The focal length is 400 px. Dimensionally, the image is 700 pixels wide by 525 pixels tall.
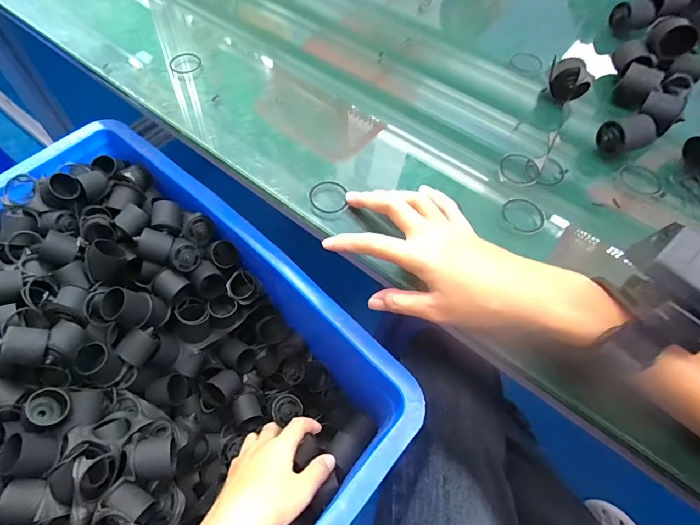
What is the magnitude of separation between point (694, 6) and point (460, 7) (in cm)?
93.6

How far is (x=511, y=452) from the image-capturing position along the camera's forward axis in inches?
19.99

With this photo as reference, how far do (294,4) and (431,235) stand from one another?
1.051 metres

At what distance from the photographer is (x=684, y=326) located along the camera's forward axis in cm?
22.3

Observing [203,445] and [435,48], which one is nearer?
[203,445]

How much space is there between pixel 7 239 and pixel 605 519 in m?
1.028

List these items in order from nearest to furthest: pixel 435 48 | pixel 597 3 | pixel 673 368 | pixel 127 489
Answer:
pixel 673 368
pixel 127 489
pixel 597 3
pixel 435 48

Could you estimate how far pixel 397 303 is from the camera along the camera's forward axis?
30.6cm

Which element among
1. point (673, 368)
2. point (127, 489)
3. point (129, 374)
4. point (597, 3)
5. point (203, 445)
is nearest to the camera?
point (673, 368)

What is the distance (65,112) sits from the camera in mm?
885

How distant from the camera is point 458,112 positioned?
855 mm

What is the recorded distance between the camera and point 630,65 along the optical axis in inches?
17.02

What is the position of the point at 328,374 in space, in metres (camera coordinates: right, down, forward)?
(-0.029, 0.136, 0.488)

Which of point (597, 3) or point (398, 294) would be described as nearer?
point (398, 294)

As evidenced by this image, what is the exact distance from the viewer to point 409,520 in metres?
0.357

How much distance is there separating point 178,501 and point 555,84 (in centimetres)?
51.4

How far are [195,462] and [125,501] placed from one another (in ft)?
0.334

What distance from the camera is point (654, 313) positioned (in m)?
0.226

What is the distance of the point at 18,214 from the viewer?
0.385 meters

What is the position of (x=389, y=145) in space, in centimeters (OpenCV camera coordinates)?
(9.8, -30.7, 107.5)

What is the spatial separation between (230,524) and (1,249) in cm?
34.4

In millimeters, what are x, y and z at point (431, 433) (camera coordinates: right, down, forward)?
(73, 158, 383)
